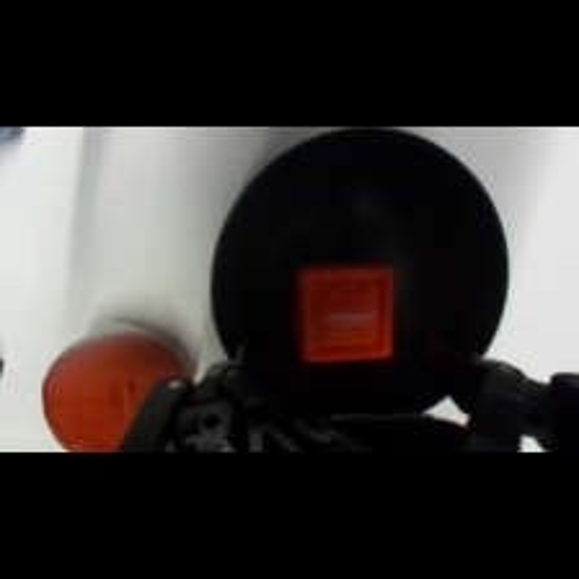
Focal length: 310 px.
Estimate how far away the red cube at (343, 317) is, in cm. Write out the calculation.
Actual size ≈ 5.4 cm
Opposite edges: (343, 267), (343, 360)
Size in the image = 360 - 267 = 93 px
Depth = focal length × actual size / size in the image = 310 × 5.4 / 93 = 18.0 cm
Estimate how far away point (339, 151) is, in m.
0.177
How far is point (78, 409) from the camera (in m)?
0.164
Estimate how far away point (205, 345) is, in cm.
23.1
